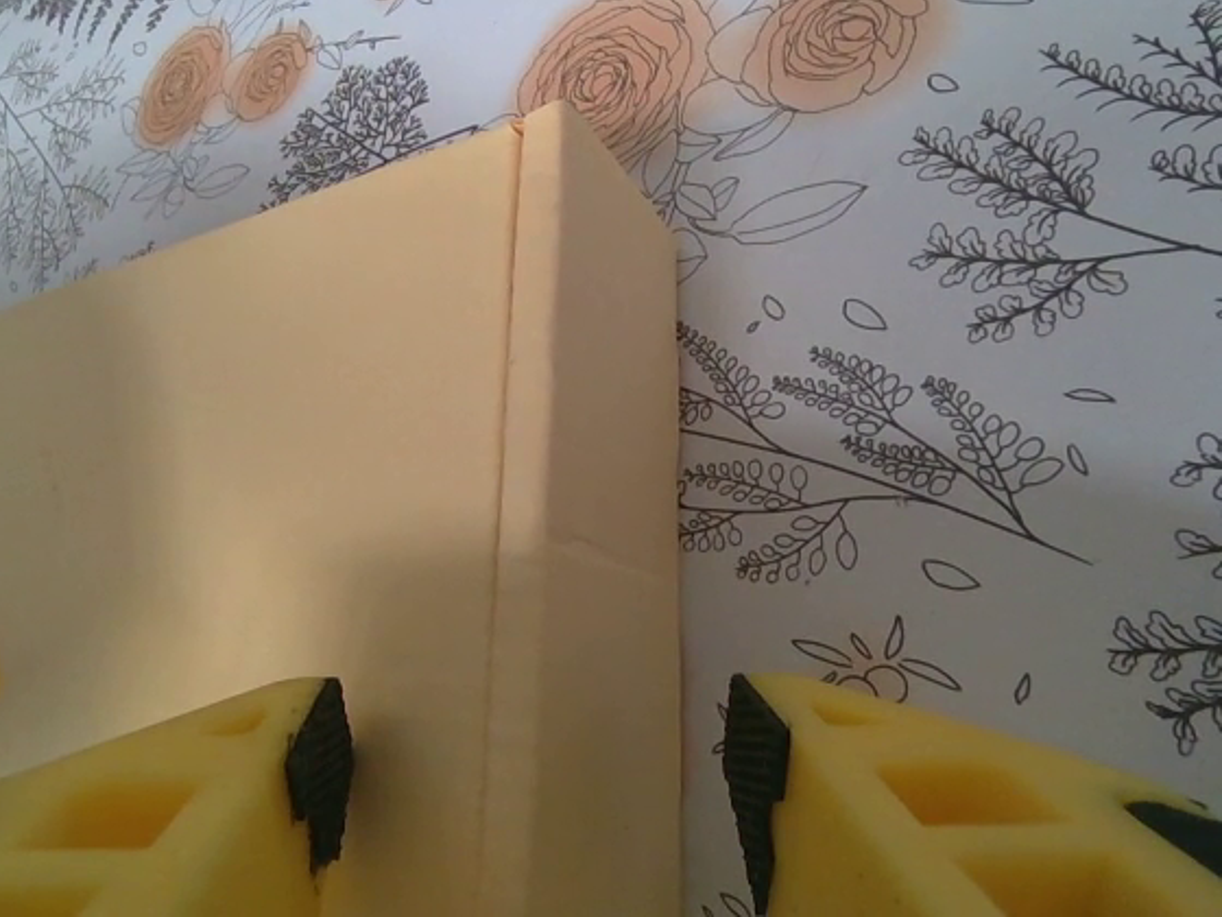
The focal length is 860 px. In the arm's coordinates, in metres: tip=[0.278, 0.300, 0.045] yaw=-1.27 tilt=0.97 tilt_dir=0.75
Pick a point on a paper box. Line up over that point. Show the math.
Paper box: at (356, 435)
Going straight down, the gripper lands at: (540, 717)
Gap right in the image ≈ -0.019 m
Gap up in the image ≈ 0.033 m
Image right, in the arm's axes = (cos(yaw), sin(yaw)) = (cos(-1.27), sin(-1.27)) = (0.296, -0.955)
Image up, in the arm's axes = (-sin(yaw), cos(yaw)) = (0.955, 0.296)
Move = gap right × image right + gap up × image up = -0.019 × (0.296, -0.955) + 0.033 × (0.955, 0.296) = (0.026, 0.028) m
Goal = tip + move = (0.278, 0.300) + (0.026, 0.028) = (0.304, 0.328) m
Length of the move = √(0.026² + 0.028²) = 0.038 m
Lined up before the move (within 0.02 m)? 0.038 ≥ 0.02, so no
